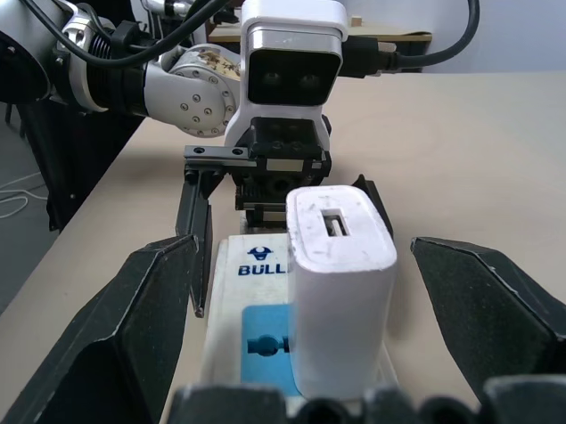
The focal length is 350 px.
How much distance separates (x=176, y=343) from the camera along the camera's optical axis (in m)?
0.084

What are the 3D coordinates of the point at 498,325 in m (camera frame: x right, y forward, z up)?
(0.042, 0.068, -0.022)

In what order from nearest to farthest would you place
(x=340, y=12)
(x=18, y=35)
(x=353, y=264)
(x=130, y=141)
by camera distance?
(x=353, y=264) < (x=340, y=12) < (x=18, y=35) < (x=130, y=141)

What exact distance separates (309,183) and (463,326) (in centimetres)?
12.2

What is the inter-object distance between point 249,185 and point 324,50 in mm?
77

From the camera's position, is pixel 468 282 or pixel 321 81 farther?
pixel 321 81

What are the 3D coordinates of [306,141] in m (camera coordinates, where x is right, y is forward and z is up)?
(0.012, 0.180, 0.036)

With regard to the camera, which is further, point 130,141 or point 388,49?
point 130,141

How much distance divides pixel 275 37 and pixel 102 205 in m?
0.183

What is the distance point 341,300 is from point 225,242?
0.082 m

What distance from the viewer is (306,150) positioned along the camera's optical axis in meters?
0.174

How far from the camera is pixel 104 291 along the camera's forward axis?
6.4 centimetres

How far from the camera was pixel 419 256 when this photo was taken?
102mm

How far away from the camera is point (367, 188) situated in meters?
0.189

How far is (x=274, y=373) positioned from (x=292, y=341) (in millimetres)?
11

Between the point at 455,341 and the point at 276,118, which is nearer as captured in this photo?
the point at 455,341

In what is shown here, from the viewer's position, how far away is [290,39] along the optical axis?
5.68 inches

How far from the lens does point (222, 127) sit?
26.0 centimetres

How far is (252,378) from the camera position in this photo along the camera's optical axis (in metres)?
0.098

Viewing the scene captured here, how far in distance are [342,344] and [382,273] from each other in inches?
0.96

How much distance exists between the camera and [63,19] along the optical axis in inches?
9.53

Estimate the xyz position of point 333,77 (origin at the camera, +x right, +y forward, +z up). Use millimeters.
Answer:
(23, 162, 62)

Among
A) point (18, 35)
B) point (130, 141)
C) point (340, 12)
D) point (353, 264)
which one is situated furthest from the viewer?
point (130, 141)
